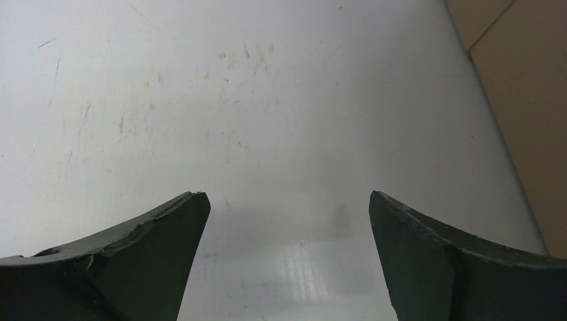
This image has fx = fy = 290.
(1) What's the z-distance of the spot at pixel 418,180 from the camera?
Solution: around 19.7 cm
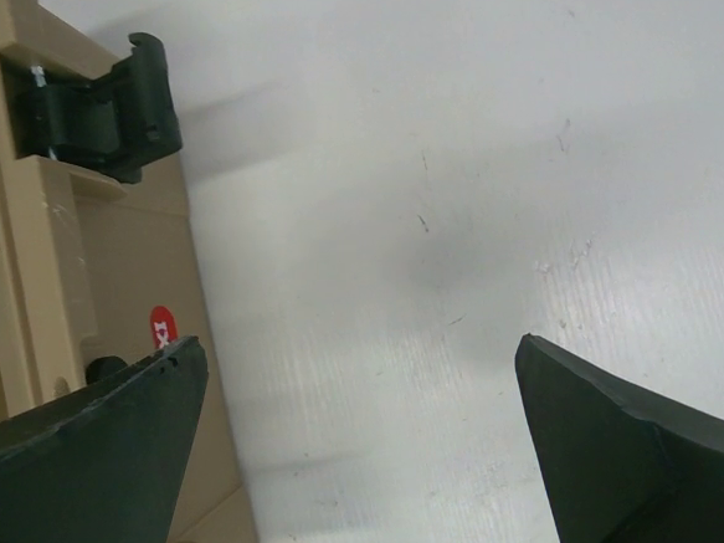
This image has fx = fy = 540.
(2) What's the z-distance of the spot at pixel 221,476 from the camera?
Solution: around 35.9 cm
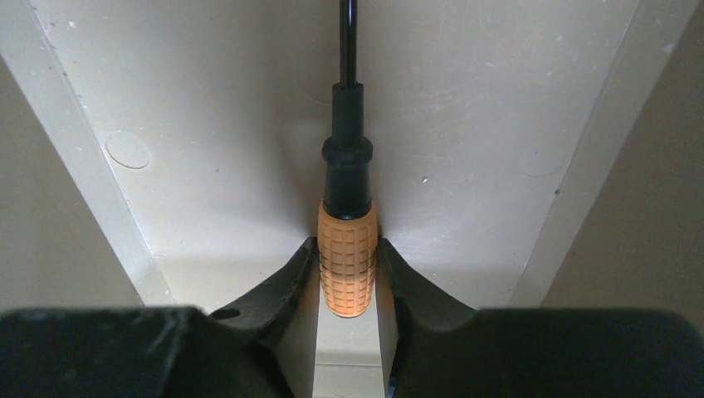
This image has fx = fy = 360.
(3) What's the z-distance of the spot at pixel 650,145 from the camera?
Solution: around 10.5 cm
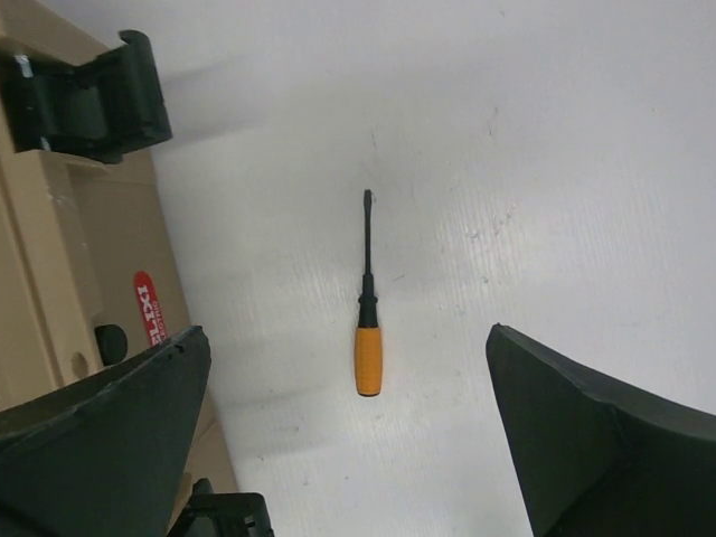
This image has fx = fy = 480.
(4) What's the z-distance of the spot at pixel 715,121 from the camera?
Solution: around 35.0 cm
